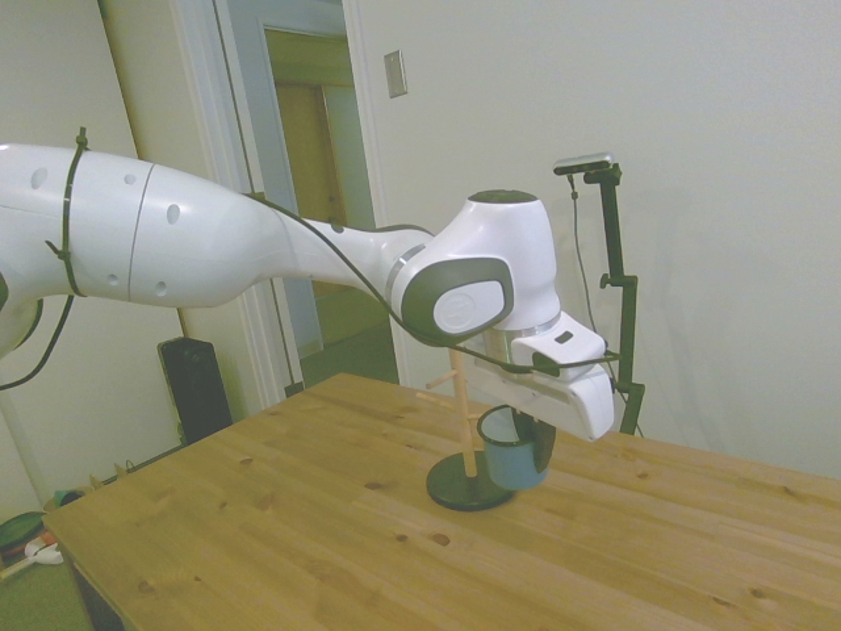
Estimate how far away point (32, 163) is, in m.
0.342
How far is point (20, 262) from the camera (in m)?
0.340
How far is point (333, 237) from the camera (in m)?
0.530
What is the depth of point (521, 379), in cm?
58.1
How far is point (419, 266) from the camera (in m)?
0.468
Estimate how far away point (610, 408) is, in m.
0.524
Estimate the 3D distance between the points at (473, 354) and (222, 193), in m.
0.349
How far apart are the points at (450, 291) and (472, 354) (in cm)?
19.2
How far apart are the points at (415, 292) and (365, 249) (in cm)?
11.8
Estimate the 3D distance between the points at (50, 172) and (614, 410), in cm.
51.9
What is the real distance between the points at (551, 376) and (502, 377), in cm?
9.1
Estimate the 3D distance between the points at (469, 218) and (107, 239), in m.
0.293
